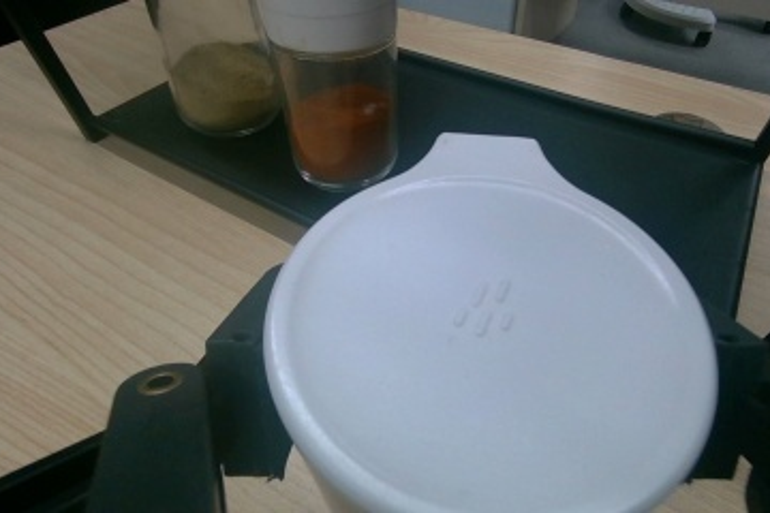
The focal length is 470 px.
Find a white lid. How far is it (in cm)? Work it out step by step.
Location: (490, 330)
Opposite edges: (266, 323), (706, 323)
Size in pixels = 706 - 266 = 440 px
Actual size: about 7.0 cm
Distance from the camera = focal length * actual size / size in pixels = 470 * 7.0 / 440 = 7.5 cm
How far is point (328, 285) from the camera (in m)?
0.078
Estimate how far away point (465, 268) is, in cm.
8.1
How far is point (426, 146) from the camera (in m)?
0.329
